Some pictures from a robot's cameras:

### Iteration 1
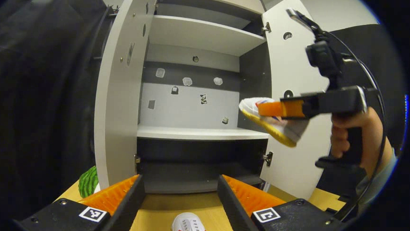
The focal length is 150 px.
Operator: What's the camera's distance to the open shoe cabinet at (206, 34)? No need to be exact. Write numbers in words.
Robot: Fifty-four centimetres
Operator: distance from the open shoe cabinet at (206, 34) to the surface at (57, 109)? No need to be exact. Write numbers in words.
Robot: Eighty centimetres
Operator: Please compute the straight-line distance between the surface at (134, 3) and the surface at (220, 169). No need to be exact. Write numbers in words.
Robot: Sixty-three centimetres
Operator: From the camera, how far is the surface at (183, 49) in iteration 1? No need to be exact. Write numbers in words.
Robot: Sixty-six centimetres

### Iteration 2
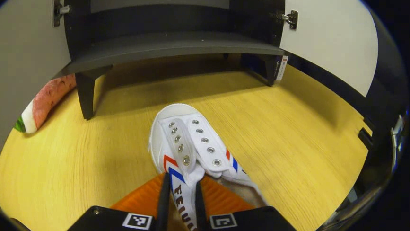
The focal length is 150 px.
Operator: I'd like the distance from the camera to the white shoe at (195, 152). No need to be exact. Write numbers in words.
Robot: Fourteen centimetres

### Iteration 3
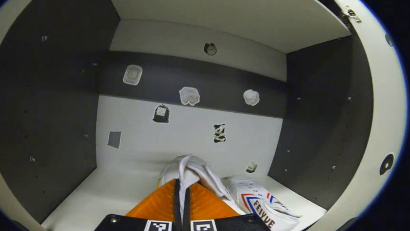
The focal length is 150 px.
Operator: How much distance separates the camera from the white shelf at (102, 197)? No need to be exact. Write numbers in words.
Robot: Eighteen centimetres
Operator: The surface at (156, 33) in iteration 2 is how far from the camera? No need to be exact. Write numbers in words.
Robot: Thirty-one centimetres
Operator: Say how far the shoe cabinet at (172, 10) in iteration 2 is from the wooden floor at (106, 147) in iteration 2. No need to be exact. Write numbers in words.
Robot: Forty-four centimetres
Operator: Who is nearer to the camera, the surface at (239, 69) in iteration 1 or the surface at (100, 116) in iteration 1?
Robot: The surface at (100, 116) in iteration 1
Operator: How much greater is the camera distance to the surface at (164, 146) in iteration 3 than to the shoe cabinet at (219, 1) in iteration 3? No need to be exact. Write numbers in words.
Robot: Ten centimetres
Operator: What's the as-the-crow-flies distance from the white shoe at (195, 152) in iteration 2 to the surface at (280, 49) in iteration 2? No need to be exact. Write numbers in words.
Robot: Thirty-three centimetres
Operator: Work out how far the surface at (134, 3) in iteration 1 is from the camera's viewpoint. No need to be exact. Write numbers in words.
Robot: Fifteen centimetres
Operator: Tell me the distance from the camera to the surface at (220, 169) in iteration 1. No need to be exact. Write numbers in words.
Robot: Fifty-seven centimetres
